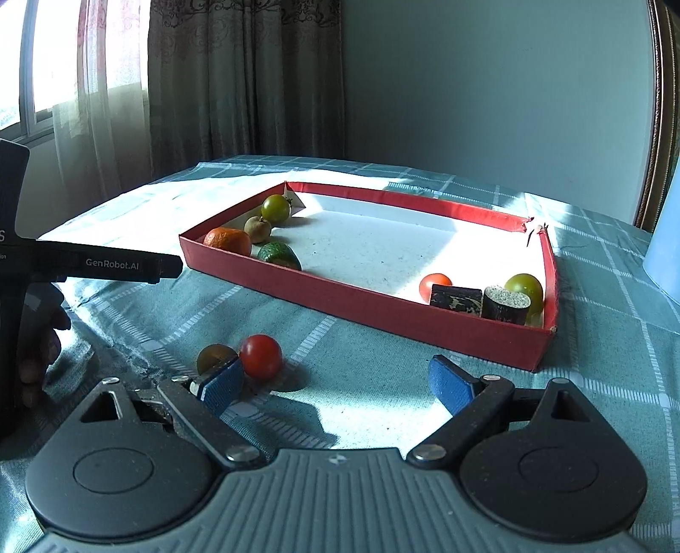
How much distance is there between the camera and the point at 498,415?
0.072 meters

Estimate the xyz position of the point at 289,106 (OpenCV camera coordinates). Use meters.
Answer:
(-0.182, -0.699, 1.116)

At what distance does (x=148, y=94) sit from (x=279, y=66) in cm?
48.5

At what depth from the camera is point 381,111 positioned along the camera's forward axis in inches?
46.10

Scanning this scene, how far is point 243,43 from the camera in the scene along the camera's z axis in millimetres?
834

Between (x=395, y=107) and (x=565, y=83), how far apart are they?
0.683 meters

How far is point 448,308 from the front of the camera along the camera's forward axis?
0.185 meters

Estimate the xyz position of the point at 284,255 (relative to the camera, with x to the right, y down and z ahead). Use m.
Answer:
(-0.040, -0.021, 0.247)

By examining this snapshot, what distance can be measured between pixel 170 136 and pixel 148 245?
768 millimetres

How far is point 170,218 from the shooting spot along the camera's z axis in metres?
0.403

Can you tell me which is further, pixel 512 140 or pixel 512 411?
pixel 512 140

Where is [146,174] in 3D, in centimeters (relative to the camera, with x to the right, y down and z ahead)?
(-60.6, -34.7, 84.9)

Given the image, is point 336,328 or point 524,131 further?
point 524,131

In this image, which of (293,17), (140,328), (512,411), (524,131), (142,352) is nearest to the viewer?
(512,411)

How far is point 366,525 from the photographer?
1.53 inches

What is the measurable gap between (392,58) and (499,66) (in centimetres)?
43.8

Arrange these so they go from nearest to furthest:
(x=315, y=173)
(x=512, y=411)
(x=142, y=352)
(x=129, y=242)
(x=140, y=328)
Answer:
(x=512, y=411) → (x=142, y=352) → (x=140, y=328) → (x=129, y=242) → (x=315, y=173)

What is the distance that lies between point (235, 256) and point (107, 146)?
2.854 ft

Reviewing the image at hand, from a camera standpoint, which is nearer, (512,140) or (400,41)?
(512,140)

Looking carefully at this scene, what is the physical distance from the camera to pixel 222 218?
0.320 meters

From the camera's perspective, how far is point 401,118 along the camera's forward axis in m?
1.130

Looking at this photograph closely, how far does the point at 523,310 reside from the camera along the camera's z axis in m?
0.176

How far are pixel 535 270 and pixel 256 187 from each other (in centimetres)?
42.4
